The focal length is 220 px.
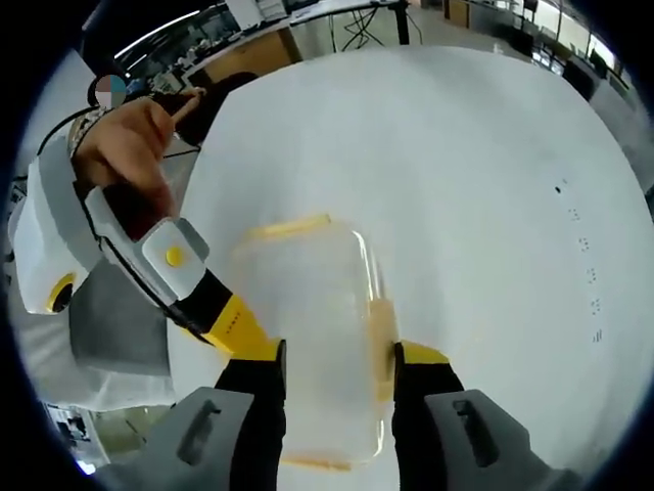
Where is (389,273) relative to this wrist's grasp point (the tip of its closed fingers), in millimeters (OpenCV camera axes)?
(39, -32, 68)

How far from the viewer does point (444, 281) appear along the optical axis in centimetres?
18.0

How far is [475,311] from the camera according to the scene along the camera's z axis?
0.16m

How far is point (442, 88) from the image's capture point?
264 mm

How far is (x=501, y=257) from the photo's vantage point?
171mm

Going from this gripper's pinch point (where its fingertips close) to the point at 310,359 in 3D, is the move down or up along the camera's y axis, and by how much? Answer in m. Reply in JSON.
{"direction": "down", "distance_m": 0.050}

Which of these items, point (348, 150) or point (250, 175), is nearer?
point (348, 150)

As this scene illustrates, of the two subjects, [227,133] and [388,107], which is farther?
[227,133]

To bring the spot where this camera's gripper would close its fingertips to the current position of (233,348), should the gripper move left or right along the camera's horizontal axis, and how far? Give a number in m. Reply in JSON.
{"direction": "left", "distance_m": 0.064}

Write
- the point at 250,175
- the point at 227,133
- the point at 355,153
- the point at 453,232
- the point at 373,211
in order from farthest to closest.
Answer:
the point at 227,133, the point at 250,175, the point at 355,153, the point at 373,211, the point at 453,232

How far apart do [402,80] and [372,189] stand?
261 mm

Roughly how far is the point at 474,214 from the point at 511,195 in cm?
6.5

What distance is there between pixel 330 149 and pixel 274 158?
0.08 meters

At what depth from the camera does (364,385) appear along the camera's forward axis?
168 mm

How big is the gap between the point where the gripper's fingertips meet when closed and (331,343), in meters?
0.07

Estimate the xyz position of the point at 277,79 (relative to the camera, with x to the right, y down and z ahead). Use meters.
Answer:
(-0.141, -0.412, 0.393)

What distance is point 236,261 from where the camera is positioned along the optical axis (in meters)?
0.24

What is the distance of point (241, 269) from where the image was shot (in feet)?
0.77

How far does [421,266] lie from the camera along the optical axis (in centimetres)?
19.0

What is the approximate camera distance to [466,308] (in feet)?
0.55

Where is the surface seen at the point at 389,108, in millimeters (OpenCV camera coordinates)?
(81, -208, 266)

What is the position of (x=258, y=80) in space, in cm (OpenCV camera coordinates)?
(-20.9, -45.6, 42.6)

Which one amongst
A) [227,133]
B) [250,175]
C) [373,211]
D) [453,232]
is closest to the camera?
[453,232]

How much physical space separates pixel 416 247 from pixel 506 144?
0.22 m

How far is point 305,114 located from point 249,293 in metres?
0.28

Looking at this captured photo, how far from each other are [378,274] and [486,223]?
129mm

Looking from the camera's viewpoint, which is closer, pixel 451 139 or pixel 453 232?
pixel 453 232
